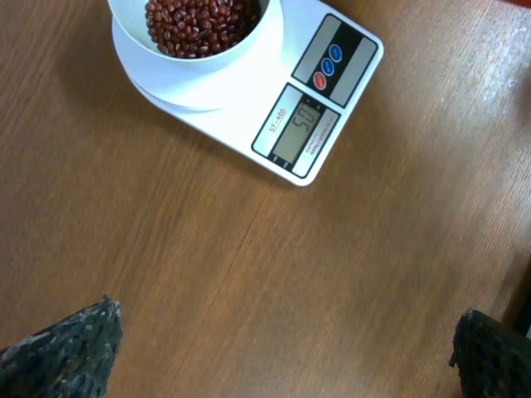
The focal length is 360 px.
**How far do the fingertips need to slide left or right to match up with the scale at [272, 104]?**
Left 1.8 centimeters

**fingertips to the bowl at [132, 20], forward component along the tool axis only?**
23.1 centimeters

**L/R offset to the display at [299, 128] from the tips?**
Right 0.5 centimeters

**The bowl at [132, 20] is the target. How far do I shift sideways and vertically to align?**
Left 12.2 centimeters; up 7.6 centimeters

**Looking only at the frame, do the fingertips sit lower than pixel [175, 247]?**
Yes

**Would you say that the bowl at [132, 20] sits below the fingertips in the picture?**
No

